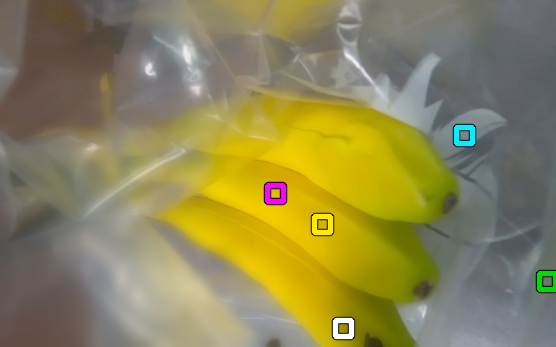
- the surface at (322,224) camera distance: 12 cm
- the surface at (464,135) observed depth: 14 cm
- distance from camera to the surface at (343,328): 11 cm
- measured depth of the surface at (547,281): 11 cm
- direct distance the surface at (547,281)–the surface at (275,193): 12 cm
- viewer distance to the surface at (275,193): 14 cm
